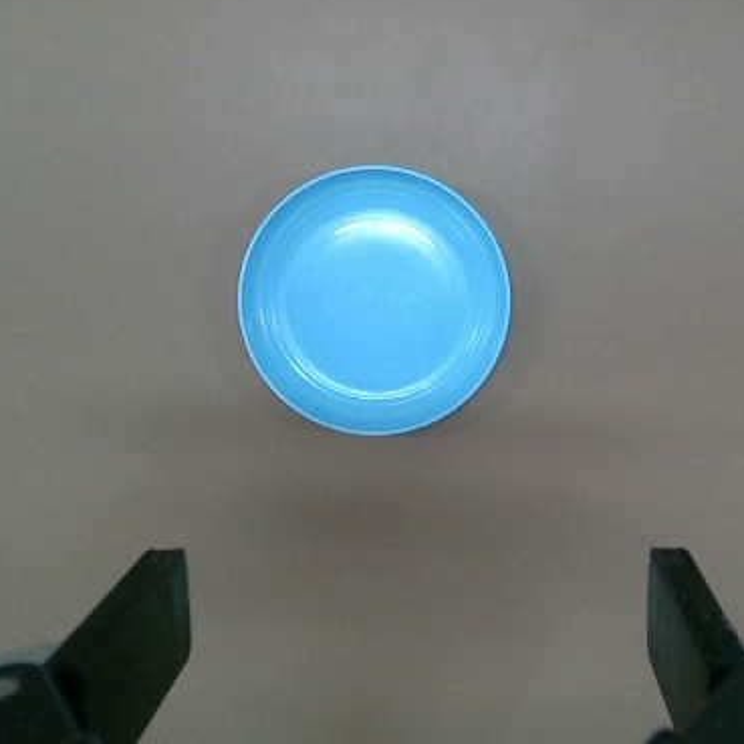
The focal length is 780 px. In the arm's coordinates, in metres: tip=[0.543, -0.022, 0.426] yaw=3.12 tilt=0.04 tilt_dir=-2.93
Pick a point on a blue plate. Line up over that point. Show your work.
Blue plate: pixel (376, 275)
Spot straight below the gripper: (433, 307)
Offset right in the picture ≈ -0.042 m
Offset up in the picture ≈ 0.026 m
Picture right, in the arm's axes = (cos(yaw), sin(yaw)) = (cos(3.12), sin(3.12)) = (-1.000, 0.022)
Picture up, in the arm's axes = (-sin(yaw), cos(yaw)) = (-0.022, -1.000)
Move = offset right × picture right + offset up × picture up = -0.042 × (-1.000, 0.022) + 0.026 × (-0.022, -1.000) = (0.041, -0.027) m
New position = tip + move = (0.543, -0.022) + (0.041, -0.027) = (0.584, -0.049) m
Distance to move = √(0.041² + (-0.027)²) = 0.049 m
Lined up before moving (within 0.02 m)? 0.049 ≥ 0.02, so no
